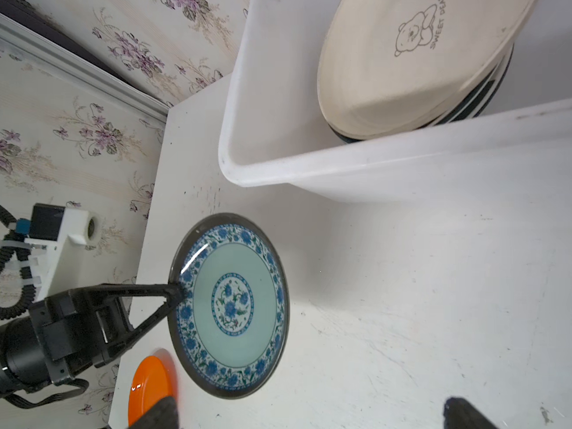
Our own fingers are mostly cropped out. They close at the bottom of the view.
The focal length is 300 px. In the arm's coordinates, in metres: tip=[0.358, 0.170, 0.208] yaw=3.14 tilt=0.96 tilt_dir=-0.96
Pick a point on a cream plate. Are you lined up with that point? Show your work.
Cream plate: at (420, 56)
Where the gripper would land if it went straight down: (459, 361)
Gap right in the picture ≈ 0.017 m (measured in the arm's xy plane; from this camera angle, the point appears left of the landing spot)
Gap up in the picture ≈ 0.228 m
Picture right, in the arm's axes = (cos(yaw), sin(yaw)) = (cos(3.14), sin(3.14)) = (-1.000, 0.002)
Picture up, in the arm's axes = (-sin(yaw), cos(yaw)) = (-0.002, -1.000)
Move = gap right × picture right + gap up × picture up = 0.017 × (-1.000, 0.002) + 0.228 × (-0.002, -1.000) = (-0.017, -0.228) m
Goal = tip + move = (0.358, 0.170) + (-0.017, -0.228) = (0.341, -0.058) m
Distance to move = √((-0.017)² + (-0.228)²) = 0.229 m
Lined up (within 0.02 m)? 0.229 ≥ 0.02, so no
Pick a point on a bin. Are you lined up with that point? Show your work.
Bin: at (475, 142)
Where the gripper would land if it went straight down: (459, 361)
Gap right in the picture ≈ 0.054 m
Gap up in the picture ≈ 0.097 m
Picture right, in the arm's axes = (cos(yaw), sin(yaw)) = (cos(3.14), sin(3.14)) = (-1.000, 0.002)
Picture up, in the arm's axes = (-sin(yaw), cos(yaw)) = (-0.002, -1.000)
Move = gap right × picture right + gap up × picture up = 0.054 × (-1.000, 0.002) + 0.097 × (-0.002, -1.000) = (-0.054, -0.097) m
Goal = tip + move = (0.358, 0.170) + (-0.054, -0.097) = (0.304, 0.073) m
Distance to move = √((-0.054)² + (-0.097)²) = 0.111 m
Lined up (within 0.02 m)? 0.111 ≥ 0.02, so no
